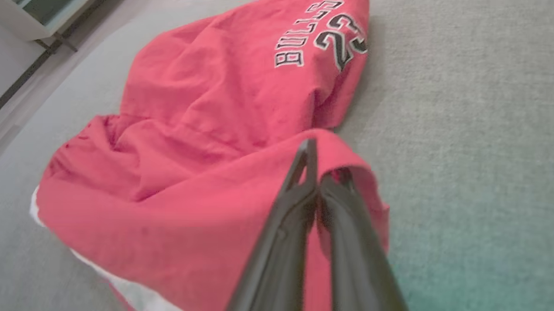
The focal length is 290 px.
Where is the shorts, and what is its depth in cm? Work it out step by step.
Location: (215, 124)
Opposite edges: (42, 224), (344, 116)
Size in pixels = √((344 - 42)² + (224 - 116)²) = 321 px
Real size ≈ 20.1 cm
Distance from the camera = focal length · real size / size in pixels = 290 · 20.1 / 321 = 18.2 cm
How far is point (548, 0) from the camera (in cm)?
18.5
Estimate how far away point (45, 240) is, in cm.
24.2
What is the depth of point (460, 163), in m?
0.143
